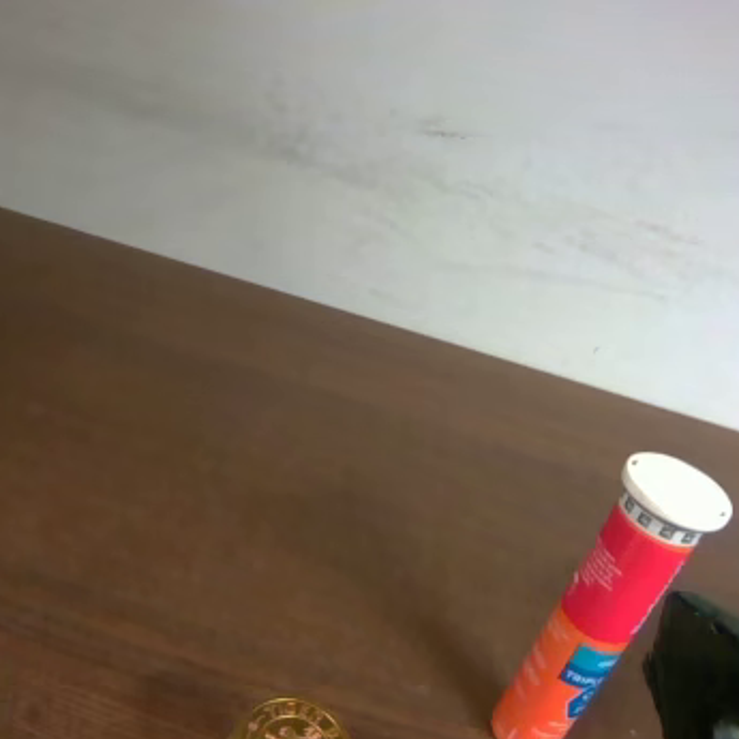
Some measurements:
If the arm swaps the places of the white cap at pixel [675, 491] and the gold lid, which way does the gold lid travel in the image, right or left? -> Right
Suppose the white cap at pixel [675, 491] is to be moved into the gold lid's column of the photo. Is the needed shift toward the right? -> No
